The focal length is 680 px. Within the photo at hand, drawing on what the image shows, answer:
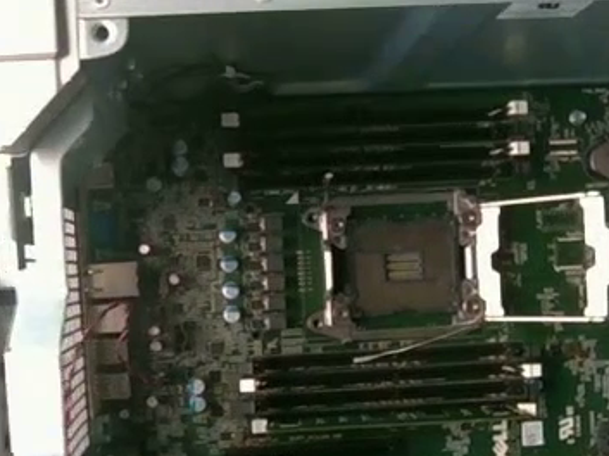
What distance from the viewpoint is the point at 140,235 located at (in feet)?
1.147

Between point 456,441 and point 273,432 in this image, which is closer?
point 273,432

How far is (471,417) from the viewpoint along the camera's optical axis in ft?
1.199

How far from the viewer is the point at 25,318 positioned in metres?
0.206

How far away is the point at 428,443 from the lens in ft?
1.194

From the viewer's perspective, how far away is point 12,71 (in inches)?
8.11

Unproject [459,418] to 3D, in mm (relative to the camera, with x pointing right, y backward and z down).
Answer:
(83, -365, 102)

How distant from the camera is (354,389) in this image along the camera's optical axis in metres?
0.357

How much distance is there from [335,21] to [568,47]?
119mm

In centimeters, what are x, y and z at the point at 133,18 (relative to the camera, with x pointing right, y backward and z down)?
(-5.3, -21.2, -6.4)

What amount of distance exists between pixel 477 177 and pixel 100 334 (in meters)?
0.211

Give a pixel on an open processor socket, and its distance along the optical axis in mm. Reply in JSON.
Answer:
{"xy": [399, 266], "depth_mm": 366}

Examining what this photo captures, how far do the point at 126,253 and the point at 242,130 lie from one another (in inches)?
3.40

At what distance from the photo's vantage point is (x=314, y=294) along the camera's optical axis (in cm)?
36.1

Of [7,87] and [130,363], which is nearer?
[7,87]

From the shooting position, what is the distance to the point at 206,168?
356mm

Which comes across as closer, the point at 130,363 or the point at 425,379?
the point at 130,363

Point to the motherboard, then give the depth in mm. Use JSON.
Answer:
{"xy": [190, 289], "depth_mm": 352}

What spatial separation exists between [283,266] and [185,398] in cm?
8.6
